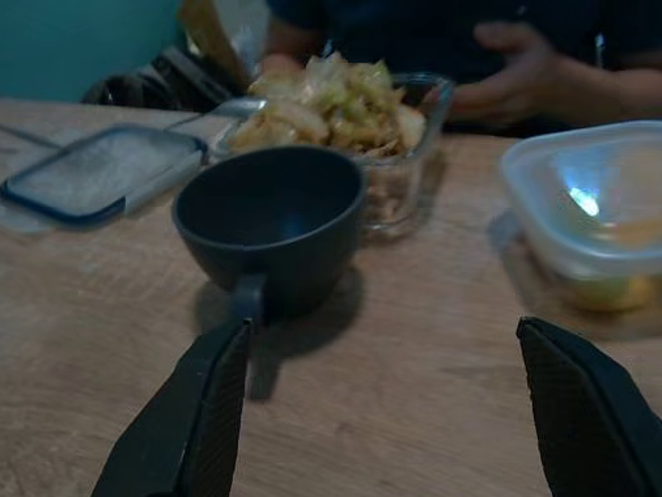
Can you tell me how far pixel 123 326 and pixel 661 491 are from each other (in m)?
0.275

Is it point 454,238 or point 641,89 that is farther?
point 641,89

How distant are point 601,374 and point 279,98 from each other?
0.322 metres

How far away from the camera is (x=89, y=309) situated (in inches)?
12.09

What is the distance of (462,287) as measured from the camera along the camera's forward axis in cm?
28.0

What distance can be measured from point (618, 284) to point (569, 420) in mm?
185

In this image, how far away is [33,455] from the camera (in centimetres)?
22.7

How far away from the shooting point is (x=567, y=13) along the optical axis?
0.502 m

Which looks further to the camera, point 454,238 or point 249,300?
point 454,238

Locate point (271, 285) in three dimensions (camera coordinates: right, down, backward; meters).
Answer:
(-0.027, 0.017, -0.242)

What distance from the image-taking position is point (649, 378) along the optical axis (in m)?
0.216

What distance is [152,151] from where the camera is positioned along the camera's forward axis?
1.498 feet

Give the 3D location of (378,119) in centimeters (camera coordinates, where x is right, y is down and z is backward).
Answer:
(3.3, -9.0, -37.1)

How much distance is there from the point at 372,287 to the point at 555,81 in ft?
0.995

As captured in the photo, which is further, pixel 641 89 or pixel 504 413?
pixel 641 89

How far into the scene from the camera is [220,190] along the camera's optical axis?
29.8 centimetres

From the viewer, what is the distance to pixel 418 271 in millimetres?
295

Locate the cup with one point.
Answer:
(272,228)
